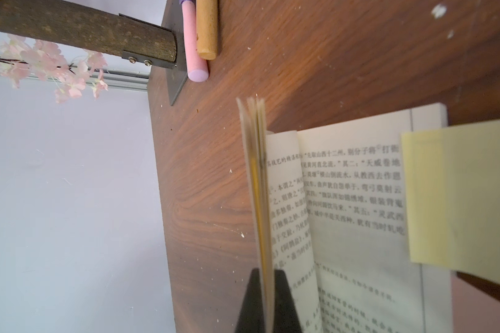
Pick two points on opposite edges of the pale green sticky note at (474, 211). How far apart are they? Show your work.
Actual size ~ 5.5 cm
Endpoints: (474, 124), (474, 274)
Size in the image = 274 - 124 = 150 px
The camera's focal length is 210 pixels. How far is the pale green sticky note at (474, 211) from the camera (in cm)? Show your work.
Distance = focal length * actual size / size in the image = 210 * 5.5 / 150 = 7.7 cm
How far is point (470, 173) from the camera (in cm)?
8.1
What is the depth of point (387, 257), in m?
0.106
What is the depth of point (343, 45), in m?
0.120
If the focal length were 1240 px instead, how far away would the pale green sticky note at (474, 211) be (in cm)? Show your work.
Distance = focal length * actual size / size in the image = 1240 * 5.5 / 150 = 45.5 cm
